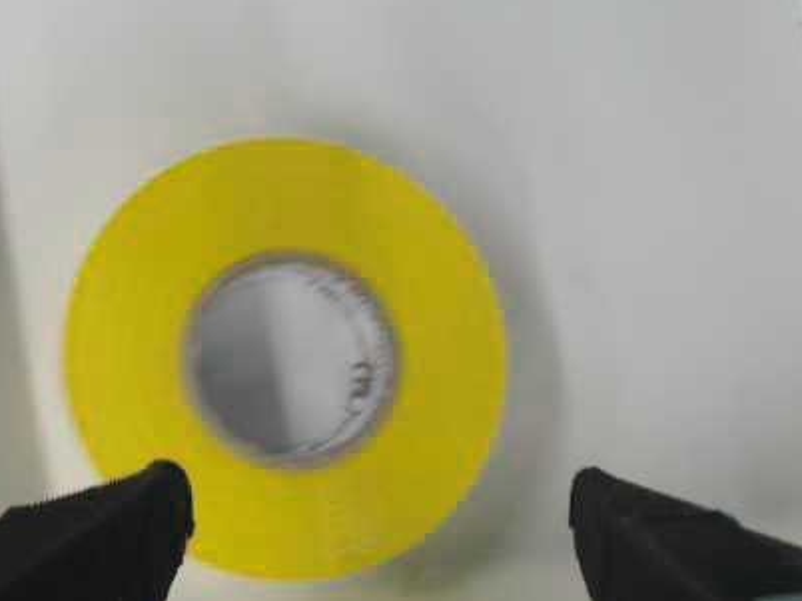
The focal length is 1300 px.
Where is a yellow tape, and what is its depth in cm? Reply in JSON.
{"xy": [286, 358], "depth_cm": 23.4}
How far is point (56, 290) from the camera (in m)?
0.227
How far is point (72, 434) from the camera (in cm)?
22.7
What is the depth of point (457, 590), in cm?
24.2
